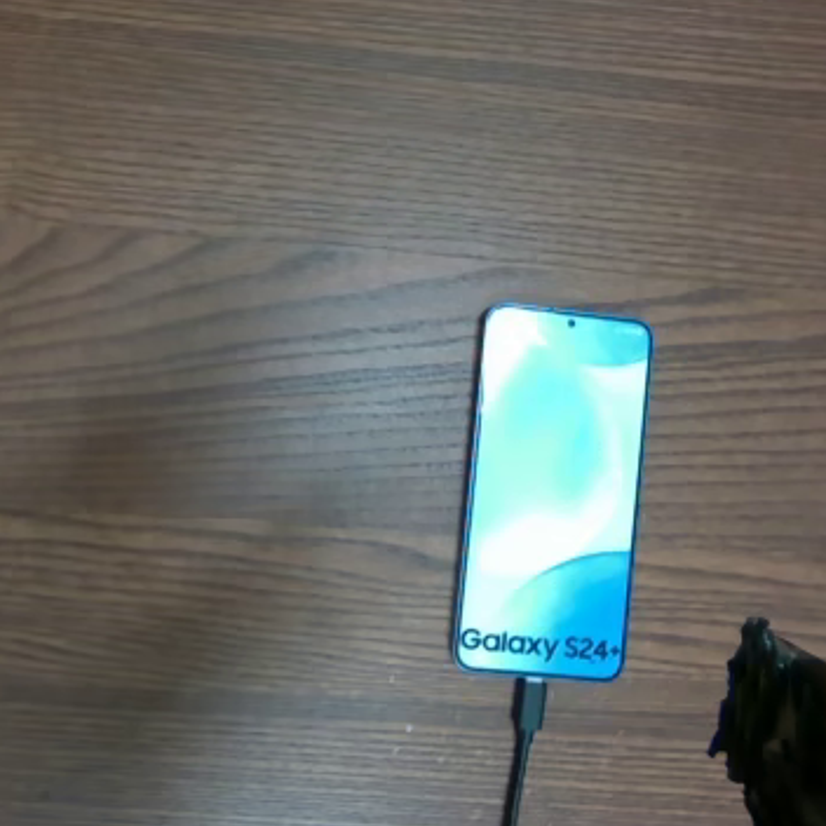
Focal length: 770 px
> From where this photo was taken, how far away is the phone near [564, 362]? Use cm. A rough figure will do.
33 cm
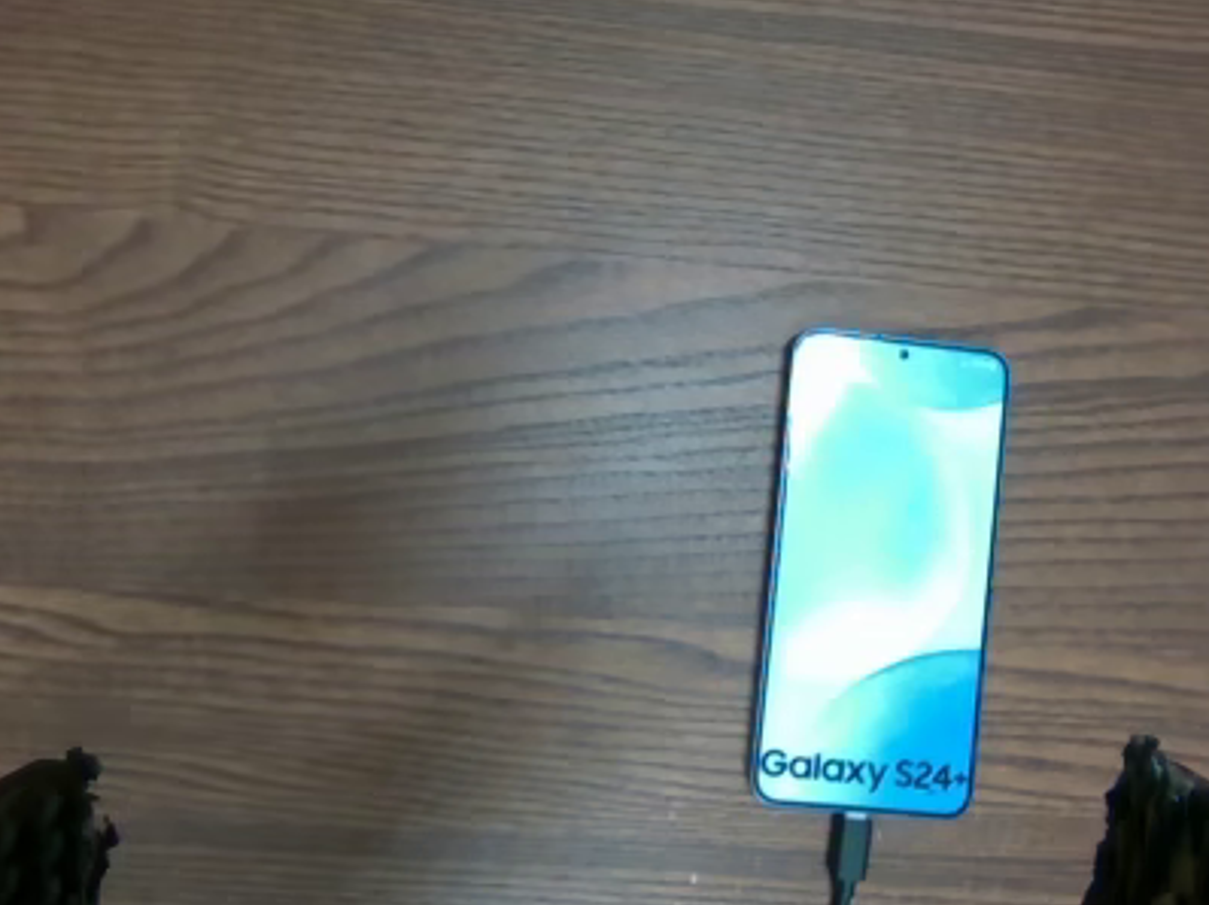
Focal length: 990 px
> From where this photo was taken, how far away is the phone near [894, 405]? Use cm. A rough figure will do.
33 cm
